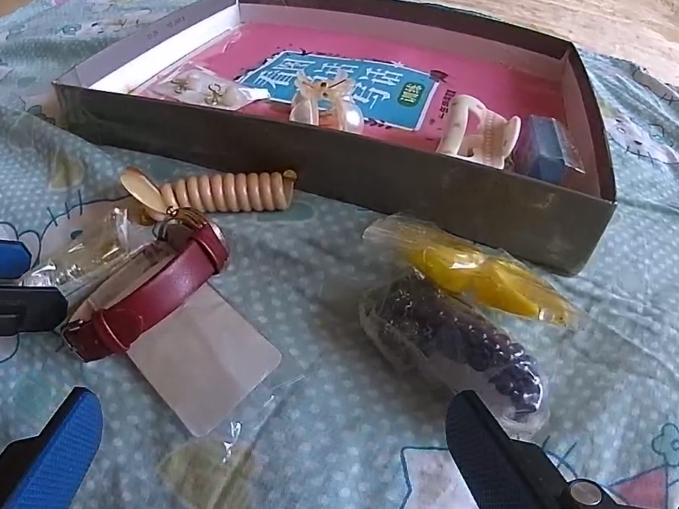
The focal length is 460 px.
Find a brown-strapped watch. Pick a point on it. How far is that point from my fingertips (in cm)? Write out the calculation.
Where the fingertips would meet: at (277, 398), depth ≈ 12.9 cm
Brown-strapped watch: at (192, 243), depth ≈ 16.8 cm
Ahead = object depth - fingertip depth = 16.8 - 12.9 = 3.9 cm
Right of the fingertips ≈ -3.1 cm
Down from the fingertips ≈ -4.6 cm
Straight-line distance = √(ahead² + right² + down²) = √(3.9² + (-3.1)² + (-4.6)²) = 6.8 cm
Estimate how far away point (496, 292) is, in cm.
14.3
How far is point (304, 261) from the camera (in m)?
0.192
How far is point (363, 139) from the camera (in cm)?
17.7
